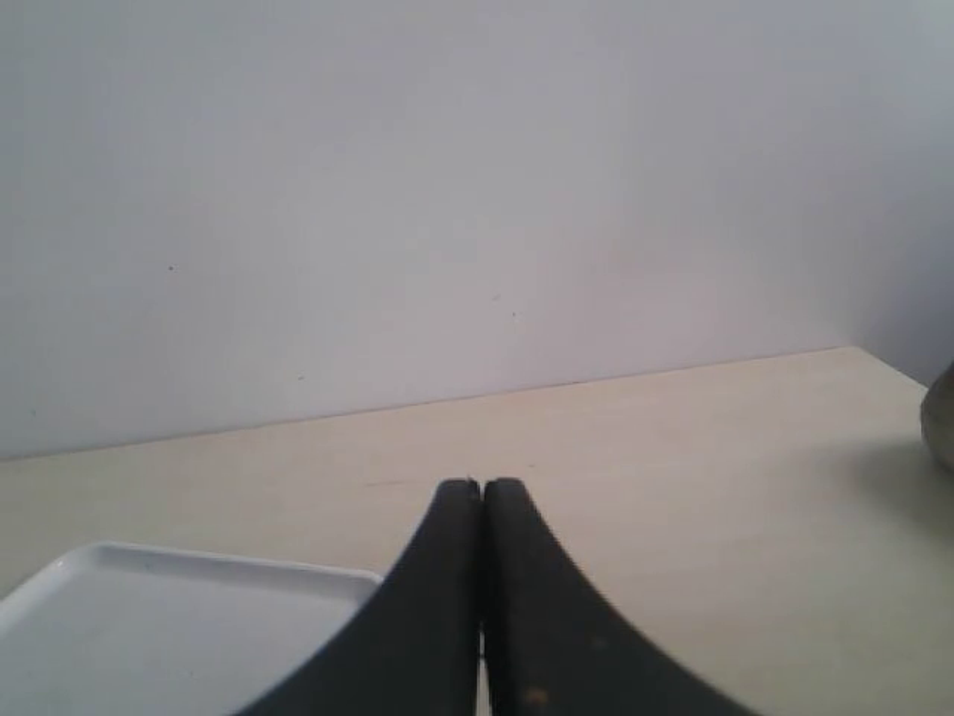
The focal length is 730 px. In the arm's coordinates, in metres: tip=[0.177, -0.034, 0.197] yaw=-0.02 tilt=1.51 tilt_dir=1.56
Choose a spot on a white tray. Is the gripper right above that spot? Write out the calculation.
White tray: at (121, 627)
Going straight down, the gripper lands: below the picture
Offset right in the picture ≈ -0.237 m
Offset up in the picture ≈ 0.244 m
Picture right, in the arm's axes = (cos(yaw), sin(yaw)) = (cos(-0.02), sin(-0.02)) = (1.000, -0.020)
Picture up, in the arm's axes = (-sin(yaw), cos(yaw)) = (0.020, 1.000)
Move = offset right · picture right + offset up · picture up = -0.237 · (1.000, -0.020) + 0.244 · (0.020, 1.000) = (-0.232, 0.249) m
Goal = tip + move = (0.177, -0.034) + (-0.232, 0.249) = (-0.055, 0.215) m
Length of the move = √((-0.232)² + 0.249²) = 0.340 m
Lined up (within 0.02 m)? 0.340 ≥ 0.02, so no
